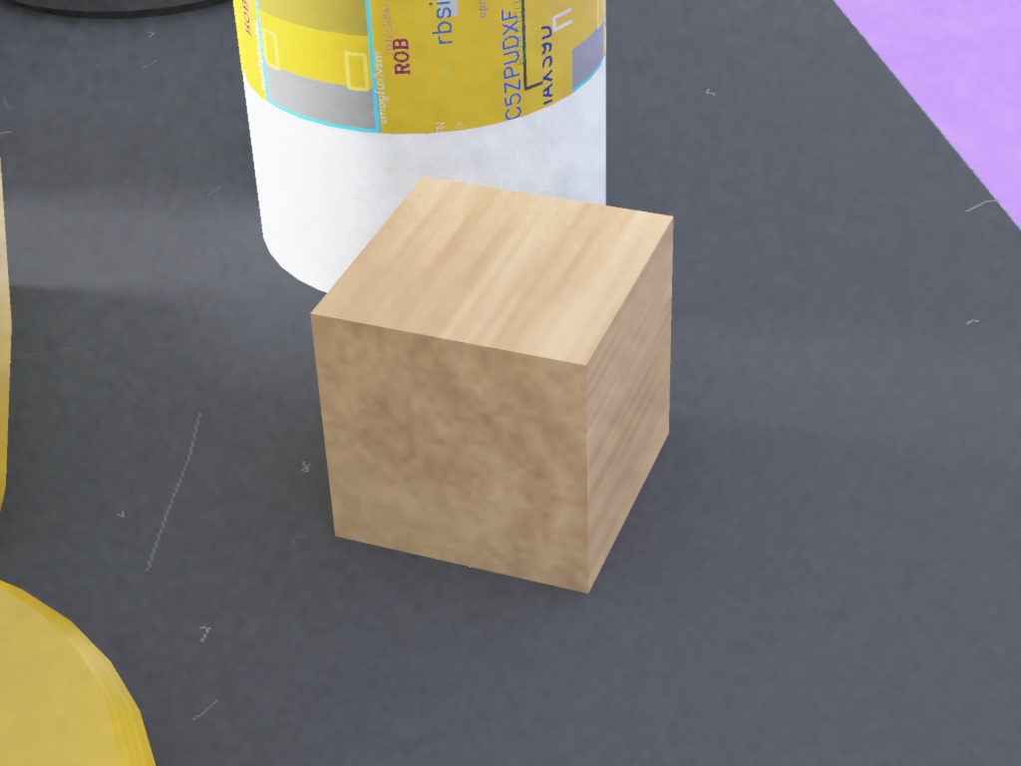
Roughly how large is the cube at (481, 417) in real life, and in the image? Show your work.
Real span ≈ 6.5 cm
Opposite edges: (458, 564), (518, 192)
Span in the image = sqrt((518 - 458)^2 + (564 - 192)^2) = 377 px
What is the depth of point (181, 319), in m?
0.38
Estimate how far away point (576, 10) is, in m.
0.36
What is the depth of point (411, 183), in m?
0.37
